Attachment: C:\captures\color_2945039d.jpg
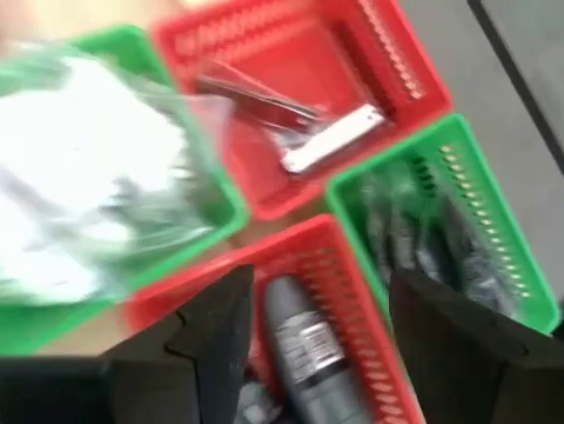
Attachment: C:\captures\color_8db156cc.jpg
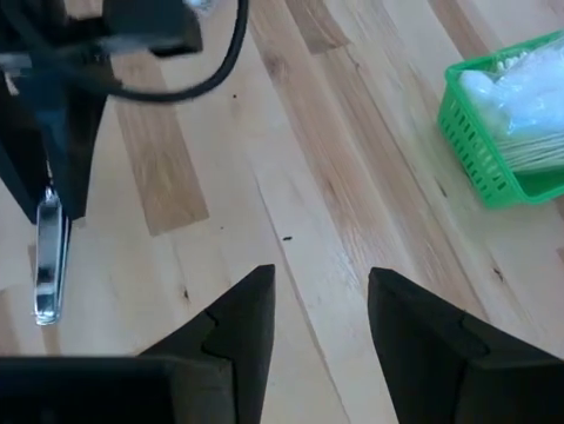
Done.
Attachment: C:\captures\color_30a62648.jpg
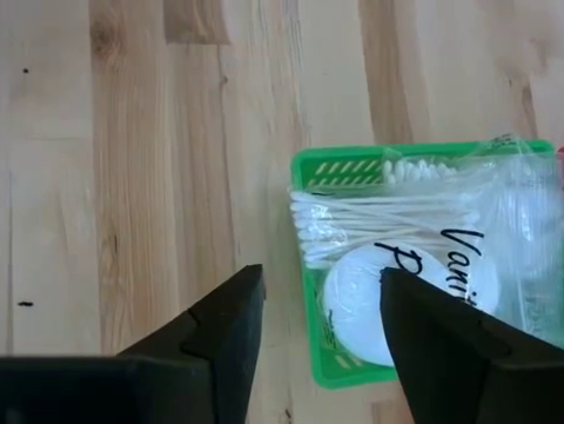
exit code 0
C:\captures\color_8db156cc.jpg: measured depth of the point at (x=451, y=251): 29.0 cm
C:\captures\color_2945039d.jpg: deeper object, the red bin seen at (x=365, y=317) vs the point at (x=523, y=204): the point at (x=523, y=204)
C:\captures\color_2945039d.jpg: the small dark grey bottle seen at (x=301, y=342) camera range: 21.4 cm
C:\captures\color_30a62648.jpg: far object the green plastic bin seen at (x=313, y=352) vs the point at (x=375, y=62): the point at (x=375, y=62)
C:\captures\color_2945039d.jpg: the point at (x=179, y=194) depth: 17.5 cm
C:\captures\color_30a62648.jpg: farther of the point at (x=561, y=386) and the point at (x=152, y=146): the point at (x=152, y=146)
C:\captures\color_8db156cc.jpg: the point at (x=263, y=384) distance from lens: 8.8 cm
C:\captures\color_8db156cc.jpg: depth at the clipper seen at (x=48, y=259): 18.8 cm
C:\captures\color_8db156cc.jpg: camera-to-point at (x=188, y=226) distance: 29.2 cm
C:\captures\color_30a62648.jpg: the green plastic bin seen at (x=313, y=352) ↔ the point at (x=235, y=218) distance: 9.5 cm
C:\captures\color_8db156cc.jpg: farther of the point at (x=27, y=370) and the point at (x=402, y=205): the point at (x=402, y=205)
